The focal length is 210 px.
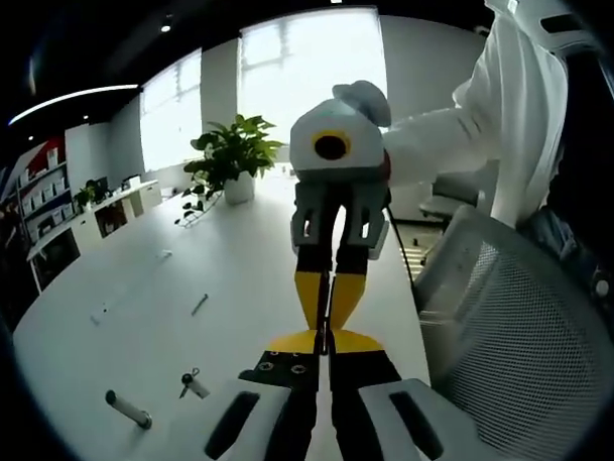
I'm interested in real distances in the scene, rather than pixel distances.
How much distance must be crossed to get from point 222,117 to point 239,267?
2.710 metres

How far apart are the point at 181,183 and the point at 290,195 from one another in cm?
305.6

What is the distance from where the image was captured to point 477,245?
0.227 metres

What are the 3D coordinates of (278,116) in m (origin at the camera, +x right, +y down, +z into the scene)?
(-0.359, -1.387, 2.337)

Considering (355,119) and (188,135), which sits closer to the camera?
(355,119)

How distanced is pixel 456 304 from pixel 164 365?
0.435 m

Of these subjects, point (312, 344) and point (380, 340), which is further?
point (380, 340)

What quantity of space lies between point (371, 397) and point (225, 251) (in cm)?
48.5

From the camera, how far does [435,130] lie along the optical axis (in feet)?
0.697

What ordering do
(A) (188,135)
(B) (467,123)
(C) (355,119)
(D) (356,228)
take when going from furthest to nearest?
(A) (188,135), (B) (467,123), (D) (356,228), (C) (355,119)

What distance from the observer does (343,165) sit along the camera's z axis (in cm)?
15.8

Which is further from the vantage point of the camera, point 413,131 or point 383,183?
point 413,131

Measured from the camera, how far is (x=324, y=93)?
2105 millimetres

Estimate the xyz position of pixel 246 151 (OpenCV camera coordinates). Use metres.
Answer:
(-0.237, -0.305, 0.771)

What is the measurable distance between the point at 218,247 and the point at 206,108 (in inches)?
110.70

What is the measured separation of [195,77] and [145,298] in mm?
3497

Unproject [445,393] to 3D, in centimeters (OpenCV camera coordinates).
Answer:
(16.9, 20.4, 16.6)

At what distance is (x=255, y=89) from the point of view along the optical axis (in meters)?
2.238

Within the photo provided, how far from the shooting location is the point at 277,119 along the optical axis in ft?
7.720

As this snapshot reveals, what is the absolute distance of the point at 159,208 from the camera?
0.946 meters

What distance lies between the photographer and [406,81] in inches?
67.29

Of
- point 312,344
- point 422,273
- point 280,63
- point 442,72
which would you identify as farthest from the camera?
point 280,63

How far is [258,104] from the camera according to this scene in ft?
7.596
